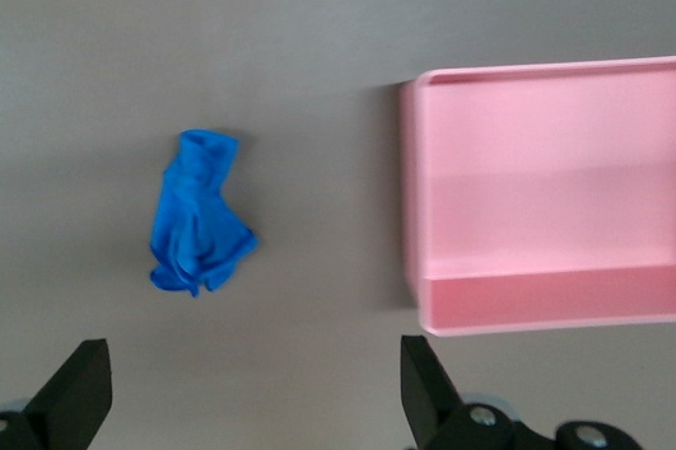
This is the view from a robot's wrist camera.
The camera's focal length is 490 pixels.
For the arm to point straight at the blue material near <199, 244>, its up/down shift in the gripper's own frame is 5.5 centimeters down.
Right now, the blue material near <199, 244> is 33.5 centimeters from the gripper tips.
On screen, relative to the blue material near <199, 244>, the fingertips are lower.
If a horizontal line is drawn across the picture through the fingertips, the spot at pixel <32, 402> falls below it.
